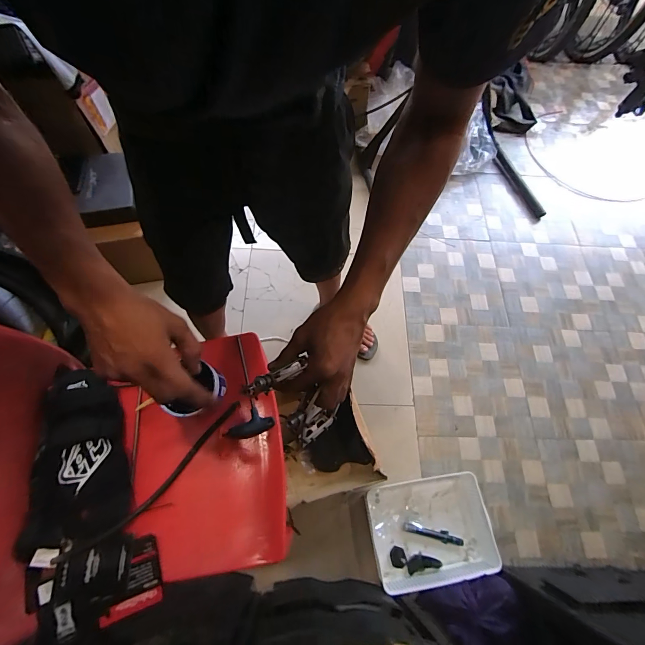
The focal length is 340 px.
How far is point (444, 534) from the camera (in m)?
0.923
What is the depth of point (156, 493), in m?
0.591
